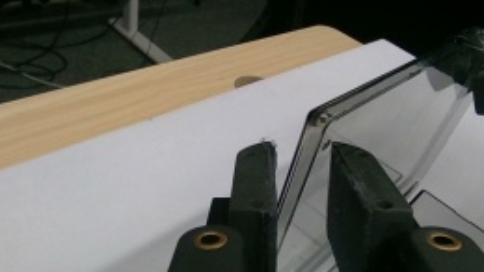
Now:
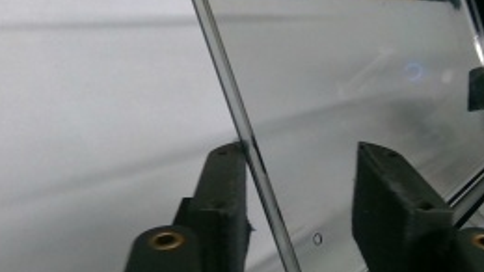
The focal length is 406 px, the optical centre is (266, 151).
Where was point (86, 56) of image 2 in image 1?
[79, 209]
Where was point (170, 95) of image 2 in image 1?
[143, 220]
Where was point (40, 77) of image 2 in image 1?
[50, 237]
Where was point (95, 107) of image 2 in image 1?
[92, 247]
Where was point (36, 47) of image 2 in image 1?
[44, 214]
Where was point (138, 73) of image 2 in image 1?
[118, 210]
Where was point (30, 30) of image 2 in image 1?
[38, 202]
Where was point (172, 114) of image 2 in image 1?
[146, 235]
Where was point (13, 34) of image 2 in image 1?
[28, 210]
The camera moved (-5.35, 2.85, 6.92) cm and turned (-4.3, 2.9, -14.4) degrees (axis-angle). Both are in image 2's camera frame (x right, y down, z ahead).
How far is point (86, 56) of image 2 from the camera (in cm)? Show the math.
Same point in image 1: (79, 209)
Lens distortion: small
With the camera's turn undone = (79, 209) rotated by (4.3, -2.9, 14.4) degrees = (49, 128)
Disparity in y = 128 - 56 = 72 px
Pixels from centre = 128 - 151 = -23 px
Depth = (focal length · move down - pixels from centre · move ahead) / disparity = (406 · 2.85 - (-23) · 6.92) / 72 = (1157.1 - (-159.16)) / 72 = 1316.26 / 72 = 18.3 cm
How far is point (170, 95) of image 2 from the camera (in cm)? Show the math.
Same point in image 1: (143, 220)
Lens distortion: small
With the camera's turn undone = (143, 220) rotated by (4.3, -2.9, 14.4) degrees = (112, 155)
Disparity in y = 155 - 95 = 60 px
Pixels from centre = 155 - 151 = 4 px
Depth = (focal length · move down - pixels from centre · move ahead) / disparity = (406 · 2.85 - 4 · 6.92) / 60 = (1157.1 - 27.68) / 60 = 1129.42 / 60 = 18.8 cm
